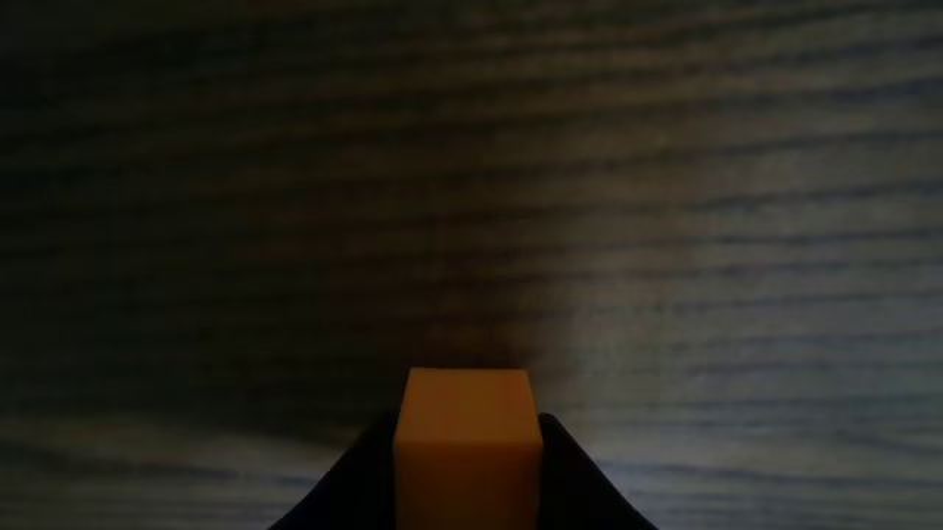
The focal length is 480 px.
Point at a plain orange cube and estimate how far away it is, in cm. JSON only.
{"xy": [466, 440], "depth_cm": 8.1}
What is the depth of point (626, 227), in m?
0.101
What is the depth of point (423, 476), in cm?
8.1
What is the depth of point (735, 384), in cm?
11.2
